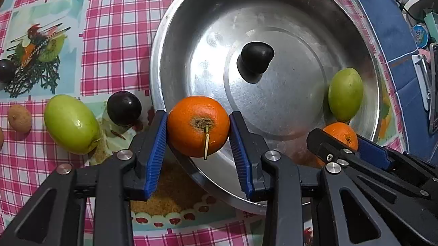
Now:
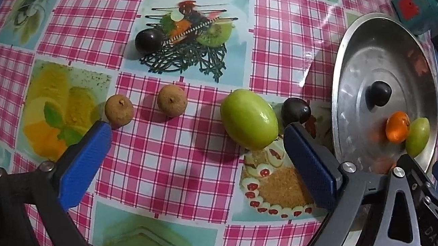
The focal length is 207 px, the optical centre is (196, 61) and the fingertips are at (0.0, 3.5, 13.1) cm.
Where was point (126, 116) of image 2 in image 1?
out of view
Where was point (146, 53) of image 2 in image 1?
[5, 82]
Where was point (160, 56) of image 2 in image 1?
[15, 81]
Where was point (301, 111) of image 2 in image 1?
[123, 105]
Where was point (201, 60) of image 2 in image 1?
[41, 76]
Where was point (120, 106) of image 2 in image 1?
out of view
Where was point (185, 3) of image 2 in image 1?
[31, 29]
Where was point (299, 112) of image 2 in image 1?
[118, 106]
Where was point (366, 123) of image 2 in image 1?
[246, 98]
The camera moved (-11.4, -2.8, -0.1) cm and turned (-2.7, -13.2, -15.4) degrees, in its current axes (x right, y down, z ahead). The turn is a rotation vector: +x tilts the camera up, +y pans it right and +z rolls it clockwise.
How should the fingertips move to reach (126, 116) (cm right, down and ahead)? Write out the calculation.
Same point in image 1: out of view, so can't triangulate
Estimated depth ≈ 15.9 cm
Right of the camera ≈ -5.7 cm
Down from the camera ≈ 4.5 cm
From the fingertips = (right, down, depth) − fingertips = (-5.7, 4.5, 15.9) − (0.0, 3.5, 13.1) = (-5.7, 1.0, 2.8) cm
Between the fingers? no
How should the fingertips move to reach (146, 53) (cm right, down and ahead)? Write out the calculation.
Same point in image 1: (5, 82)
Lens distortion: too large to triangulate
Estimated depth ≈ 18.6 cm
Right of the camera = (x − centre x) × depth ÷ focal length = (146 − 196) × 18.6 ÷ 207 = -4.5 cm
Down from the camera = (y − centre y) × depth ÷ focal length = (53 − 61) × 18.6 ÷ 207 = -0.7 cm
From the fingertips = (right, down, depth) − fingertips = (-4.5, -0.7, 18.6) − (0.0, 3.5, 13.1) = (-4.5, -4.2, 5.5) cm
Between the fingers? no
